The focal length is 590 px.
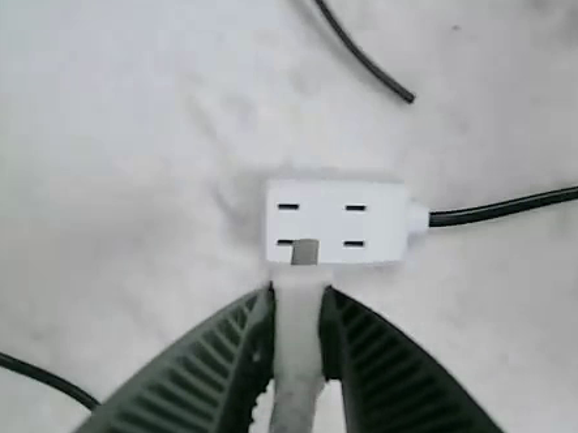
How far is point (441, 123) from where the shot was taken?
0.612ft

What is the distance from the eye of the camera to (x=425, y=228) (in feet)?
0.659

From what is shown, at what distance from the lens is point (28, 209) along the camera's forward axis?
20.9 cm

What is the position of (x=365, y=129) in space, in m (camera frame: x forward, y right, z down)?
(0.189, 0.025, -0.028)

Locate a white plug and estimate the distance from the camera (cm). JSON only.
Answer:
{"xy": [296, 355], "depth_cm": 12.5}

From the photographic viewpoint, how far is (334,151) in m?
0.193

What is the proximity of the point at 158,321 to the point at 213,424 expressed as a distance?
137mm

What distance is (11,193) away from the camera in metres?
0.207

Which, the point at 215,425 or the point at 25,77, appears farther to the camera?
the point at 25,77

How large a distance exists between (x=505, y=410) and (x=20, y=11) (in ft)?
0.719

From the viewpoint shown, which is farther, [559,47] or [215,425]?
[559,47]

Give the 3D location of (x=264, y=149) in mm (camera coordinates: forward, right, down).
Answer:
(194, -8, -22)

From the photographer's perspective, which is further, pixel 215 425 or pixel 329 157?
pixel 329 157

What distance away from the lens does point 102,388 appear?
0.773ft

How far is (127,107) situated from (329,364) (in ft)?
0.375

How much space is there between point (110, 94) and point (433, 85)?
10.3 centimetres

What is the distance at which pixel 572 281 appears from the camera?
205 mm

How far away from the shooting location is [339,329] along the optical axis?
0.390 ft

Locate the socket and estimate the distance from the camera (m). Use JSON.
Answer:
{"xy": [354, 226], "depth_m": 0.202}
